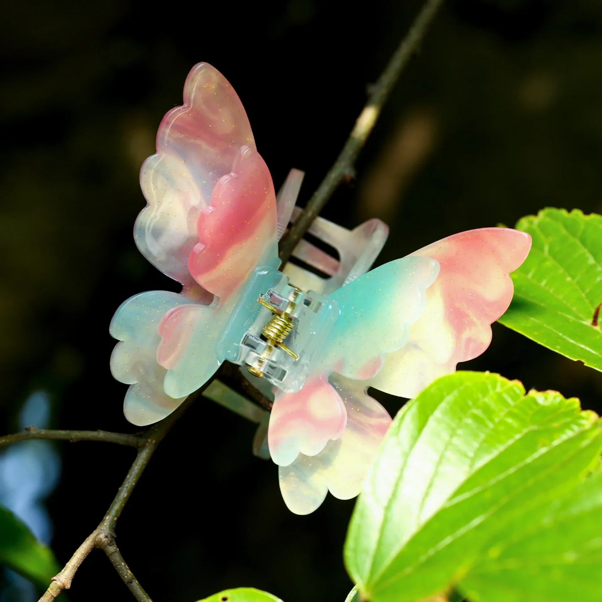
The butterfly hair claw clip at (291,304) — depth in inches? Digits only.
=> 7
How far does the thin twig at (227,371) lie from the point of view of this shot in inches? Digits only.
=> 7
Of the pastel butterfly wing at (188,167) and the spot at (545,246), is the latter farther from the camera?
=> Yes.
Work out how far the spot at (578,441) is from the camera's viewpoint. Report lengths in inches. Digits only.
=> 6
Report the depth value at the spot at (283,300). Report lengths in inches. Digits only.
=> 6
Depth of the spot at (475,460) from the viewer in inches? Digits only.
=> 6
